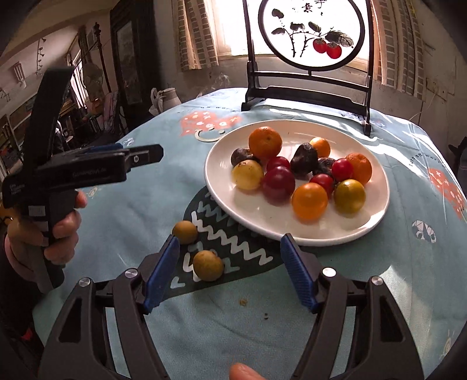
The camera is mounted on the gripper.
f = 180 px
The width across the orange near (265, 141) works out to 4.3 centimeters.
